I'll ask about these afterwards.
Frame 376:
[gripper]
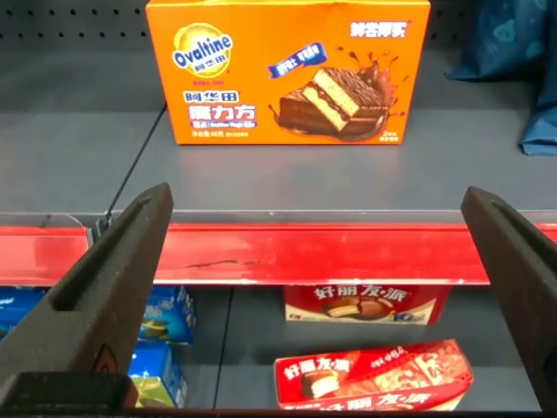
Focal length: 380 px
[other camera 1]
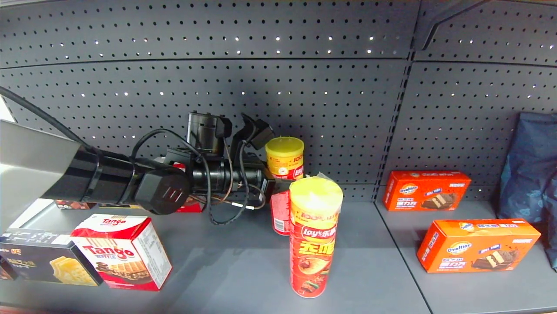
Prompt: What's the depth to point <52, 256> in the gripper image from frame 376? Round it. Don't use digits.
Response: twenty-five centimetres

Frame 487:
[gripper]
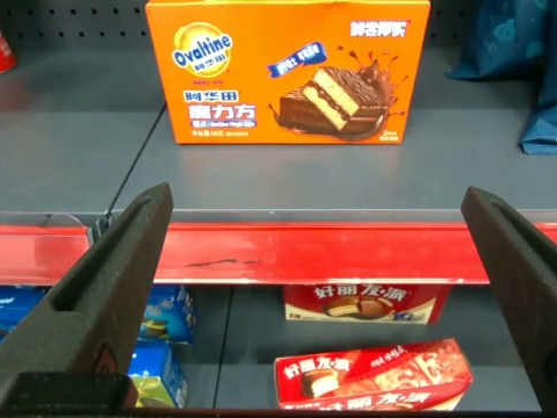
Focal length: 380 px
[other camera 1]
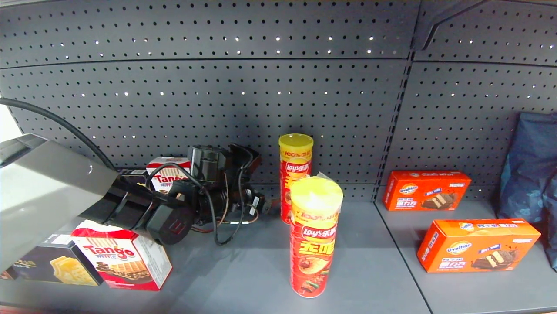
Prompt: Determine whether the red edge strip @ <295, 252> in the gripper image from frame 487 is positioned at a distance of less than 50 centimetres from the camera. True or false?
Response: true

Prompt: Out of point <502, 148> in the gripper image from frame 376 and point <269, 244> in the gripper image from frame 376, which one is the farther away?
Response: point <502, 148> in the gripper image from frame 376

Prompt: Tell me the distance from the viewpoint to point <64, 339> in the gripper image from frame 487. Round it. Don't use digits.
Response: seven centimetres

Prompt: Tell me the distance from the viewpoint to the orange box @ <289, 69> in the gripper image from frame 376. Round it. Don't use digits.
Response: twenty-seven centimetres

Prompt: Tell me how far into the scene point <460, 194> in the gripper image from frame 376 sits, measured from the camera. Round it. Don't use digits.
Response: twenty-five centimetres

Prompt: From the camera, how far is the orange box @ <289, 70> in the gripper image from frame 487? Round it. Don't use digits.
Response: twenty-seven centimetres

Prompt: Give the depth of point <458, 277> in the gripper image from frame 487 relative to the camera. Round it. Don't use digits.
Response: twenty-five centimetres

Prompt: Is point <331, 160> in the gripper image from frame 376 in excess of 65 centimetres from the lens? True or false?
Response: false

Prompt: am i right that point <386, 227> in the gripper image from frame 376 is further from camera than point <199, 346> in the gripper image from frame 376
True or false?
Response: false

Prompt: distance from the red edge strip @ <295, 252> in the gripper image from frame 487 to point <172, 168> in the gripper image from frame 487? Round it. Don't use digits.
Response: eleven centimetres

